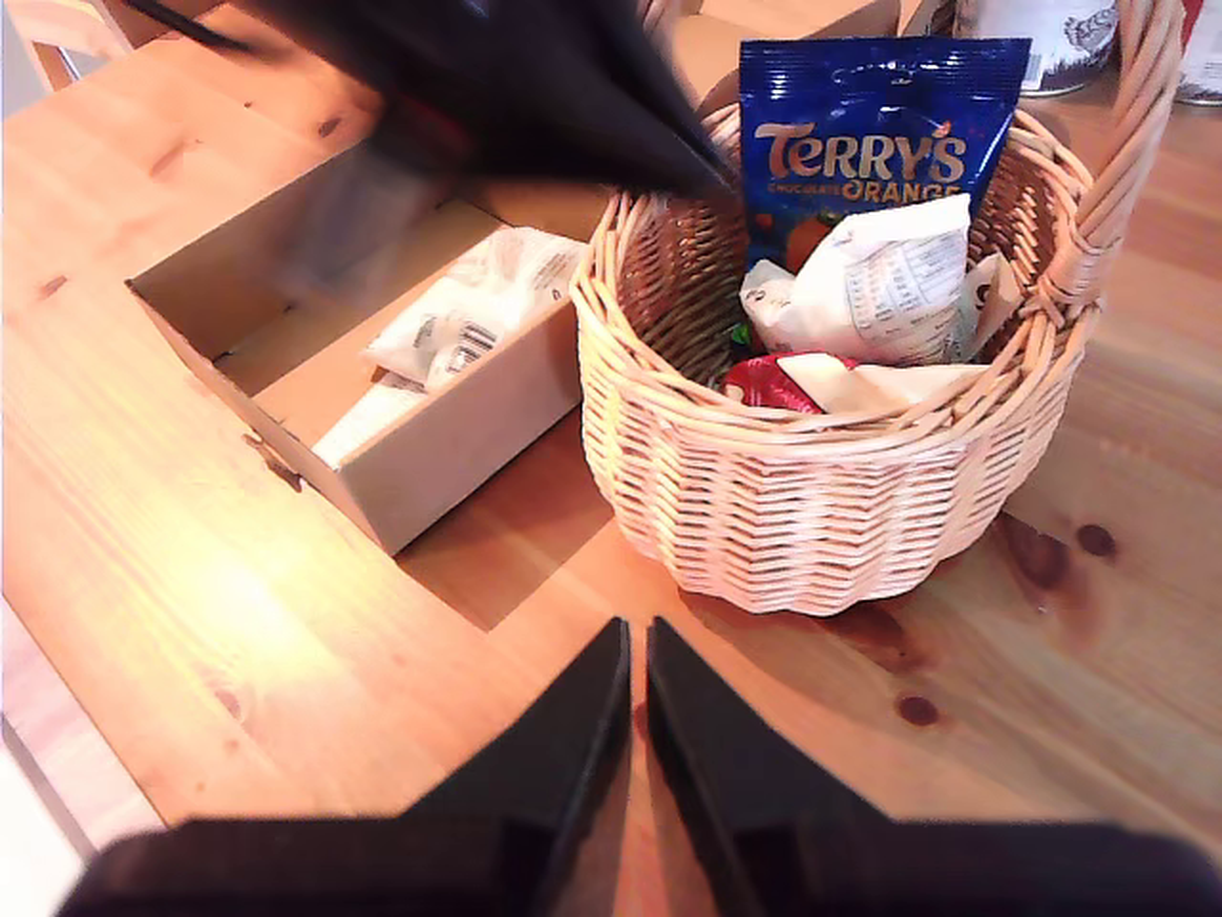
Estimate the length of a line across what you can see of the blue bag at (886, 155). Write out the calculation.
Real span: about 9.9 cm
Opposite edges: (743, 155), (999, 155)
Apparent span = 999 - 743 = 256 px
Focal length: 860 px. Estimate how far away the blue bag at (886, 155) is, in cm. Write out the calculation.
Distance = focal length * real span / apparent span = 860 * 9.9 / 256 = 33.3 cm
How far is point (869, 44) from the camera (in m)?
0.325
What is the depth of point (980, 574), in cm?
35.5
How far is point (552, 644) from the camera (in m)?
0.363
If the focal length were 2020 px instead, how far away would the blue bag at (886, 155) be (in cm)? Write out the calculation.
Distance = focal length * real span / apparent span = 2020 * 9.9 / 256 = 78.1 cm
